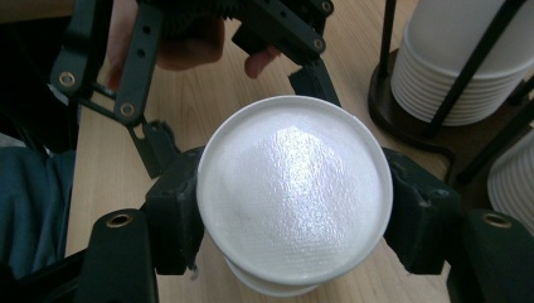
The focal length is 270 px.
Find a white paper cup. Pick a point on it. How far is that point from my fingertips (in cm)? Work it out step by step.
Where the fingertips would meet: at (288, 167), depth ≈ 11.2 cm
White paper cup: at (295, 190), depth ≈ 7.8 cm
Ahead = object depth - fingertip depth = 7.8 - 11.2 = -3.4 cm
Right of the fingertips ≈ -0.1 cm
Down from the fingertips ≈ 0.4 cm
Straight-line distance = √(ahead² + right² + down²) = √((-3.4)² + (-0.1)² + 0.4²) = 3.4 cm
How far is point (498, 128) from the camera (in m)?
0.19
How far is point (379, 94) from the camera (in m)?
0.22
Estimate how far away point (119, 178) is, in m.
0.25
